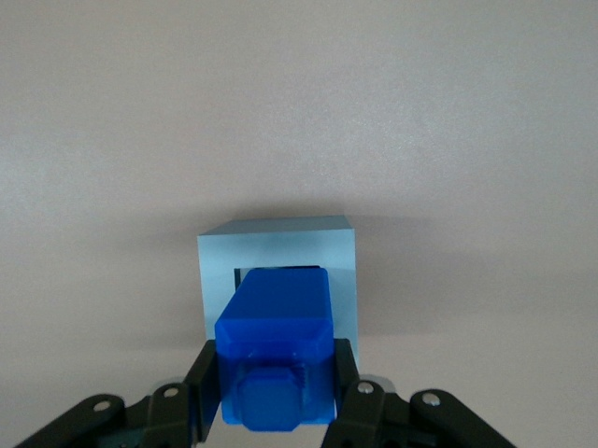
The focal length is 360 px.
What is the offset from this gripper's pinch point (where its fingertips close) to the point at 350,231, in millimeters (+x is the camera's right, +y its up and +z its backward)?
(37, 50, -50)

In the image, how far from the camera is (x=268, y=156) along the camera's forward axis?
0.28 m

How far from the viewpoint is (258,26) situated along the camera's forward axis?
264 mm

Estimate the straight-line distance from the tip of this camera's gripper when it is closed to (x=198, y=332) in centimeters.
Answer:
16.6

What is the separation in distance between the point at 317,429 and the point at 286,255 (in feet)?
0.61

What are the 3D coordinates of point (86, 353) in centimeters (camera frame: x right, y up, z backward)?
(-18.5, -11.0, -30.4)

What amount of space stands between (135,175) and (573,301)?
0.36 meters

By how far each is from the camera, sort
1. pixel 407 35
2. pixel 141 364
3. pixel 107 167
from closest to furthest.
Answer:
pixel 407 35 → pixel 107 167 → pixel 141 364

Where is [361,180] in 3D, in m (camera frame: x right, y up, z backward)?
(0.044, 0.034, -0.276)

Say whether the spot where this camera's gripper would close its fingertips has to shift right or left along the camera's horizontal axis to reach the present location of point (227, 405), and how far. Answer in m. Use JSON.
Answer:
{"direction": "left", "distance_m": 0.020}

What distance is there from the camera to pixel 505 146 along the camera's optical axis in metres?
0.27

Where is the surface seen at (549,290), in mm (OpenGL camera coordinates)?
(194, -52, -281)

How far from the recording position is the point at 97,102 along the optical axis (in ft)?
0.90

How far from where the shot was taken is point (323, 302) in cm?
15.9

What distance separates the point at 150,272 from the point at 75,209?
79 mm

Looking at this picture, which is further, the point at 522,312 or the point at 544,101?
the point at 522,312

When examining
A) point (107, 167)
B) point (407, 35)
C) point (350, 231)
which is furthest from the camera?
point (107, 167)

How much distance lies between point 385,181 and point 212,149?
0.14 metres

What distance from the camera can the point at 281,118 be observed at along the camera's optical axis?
0.27m

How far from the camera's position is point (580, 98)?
261 mm

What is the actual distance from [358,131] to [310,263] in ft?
0.39

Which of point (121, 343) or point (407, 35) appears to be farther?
point (121, 343)

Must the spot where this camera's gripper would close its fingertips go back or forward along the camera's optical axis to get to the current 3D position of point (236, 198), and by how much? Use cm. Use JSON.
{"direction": "forward", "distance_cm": 12.7}

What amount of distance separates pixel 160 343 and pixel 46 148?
18.1 cm

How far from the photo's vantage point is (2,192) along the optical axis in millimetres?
288

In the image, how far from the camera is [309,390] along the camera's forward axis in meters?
0.14
